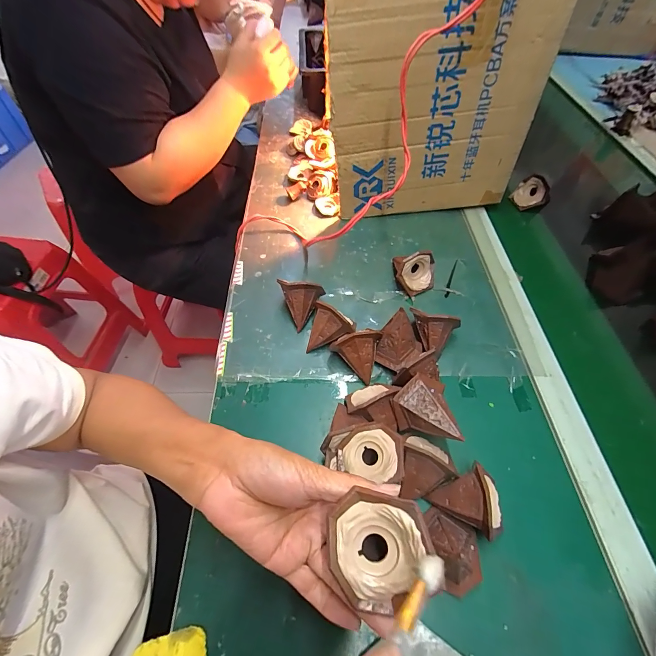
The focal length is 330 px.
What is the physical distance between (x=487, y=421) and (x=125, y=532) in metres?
0.433

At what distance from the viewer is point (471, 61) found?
0.436 metres

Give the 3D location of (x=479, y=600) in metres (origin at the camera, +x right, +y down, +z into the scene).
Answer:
(0.136, 0.244, 0.295)

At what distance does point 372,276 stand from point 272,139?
468mm

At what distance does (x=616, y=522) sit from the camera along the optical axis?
0.328m

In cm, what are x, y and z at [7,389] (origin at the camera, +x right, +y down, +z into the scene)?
(-23.3, 4.5, 24.0)

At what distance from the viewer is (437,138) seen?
1.665 ft

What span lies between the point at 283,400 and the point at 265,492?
189 mm

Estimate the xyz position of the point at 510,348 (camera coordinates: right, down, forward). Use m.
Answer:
(0.246, 0.027, 0.442)

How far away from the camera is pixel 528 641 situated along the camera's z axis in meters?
0.281

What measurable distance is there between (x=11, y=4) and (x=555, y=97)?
1197 millimetres

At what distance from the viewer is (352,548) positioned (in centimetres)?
19.6

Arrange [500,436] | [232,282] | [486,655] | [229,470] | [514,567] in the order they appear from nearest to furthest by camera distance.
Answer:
[229,470], [486,655], [514,567], [500,436], [232,282]

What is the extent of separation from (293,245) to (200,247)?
10.94 inches

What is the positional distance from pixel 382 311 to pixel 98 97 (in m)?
0.525

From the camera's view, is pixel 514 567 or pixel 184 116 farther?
pixel 184 116

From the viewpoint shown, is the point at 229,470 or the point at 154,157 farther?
the point at 154,157

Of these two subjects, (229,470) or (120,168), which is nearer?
(229,470)

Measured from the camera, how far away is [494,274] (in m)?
0.526

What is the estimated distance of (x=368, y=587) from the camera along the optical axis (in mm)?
191

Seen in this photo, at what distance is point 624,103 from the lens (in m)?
0.867

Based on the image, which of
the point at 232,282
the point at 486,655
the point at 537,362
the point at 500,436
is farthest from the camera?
the point at 232,282

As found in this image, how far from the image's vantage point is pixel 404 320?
398 millimetres
